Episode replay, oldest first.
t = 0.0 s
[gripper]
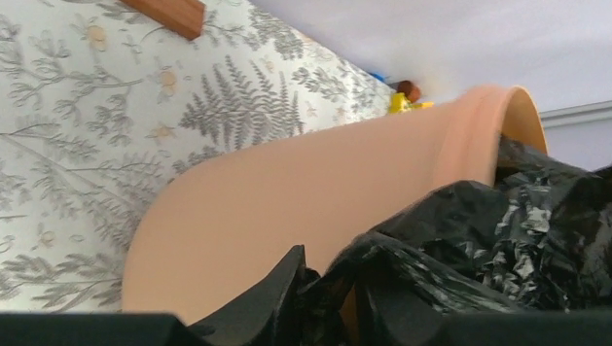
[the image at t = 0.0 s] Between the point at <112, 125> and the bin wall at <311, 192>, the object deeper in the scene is the point at <112, 125>.
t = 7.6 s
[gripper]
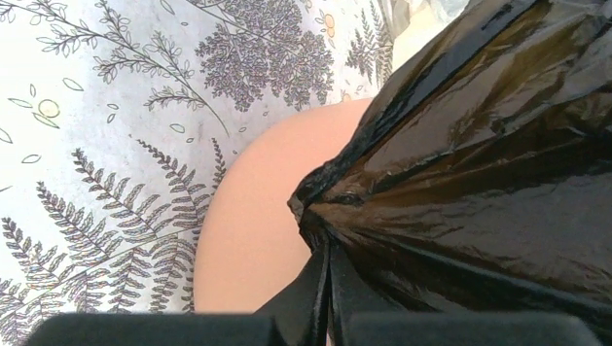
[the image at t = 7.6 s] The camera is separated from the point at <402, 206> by 11.4 cm.
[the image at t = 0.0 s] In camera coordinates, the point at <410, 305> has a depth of 8.8 cm.
